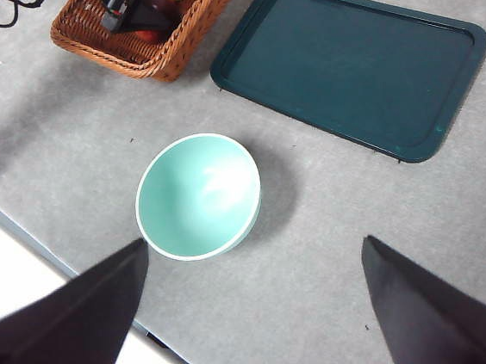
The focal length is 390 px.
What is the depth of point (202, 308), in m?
0.365
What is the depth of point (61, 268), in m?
0.426
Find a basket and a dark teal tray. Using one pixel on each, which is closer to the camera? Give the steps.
Basket: pixel (78, 32), depth ≈ 51.0 cm
Dark teal tray: pixel (375, 73), depth ≈ 40.7 cm
Comparison: 40.7 < 51.0
Answer: dark teal tray
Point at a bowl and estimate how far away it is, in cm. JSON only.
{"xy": [197, 202], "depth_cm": 40.4}
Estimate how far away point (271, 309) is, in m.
0.348
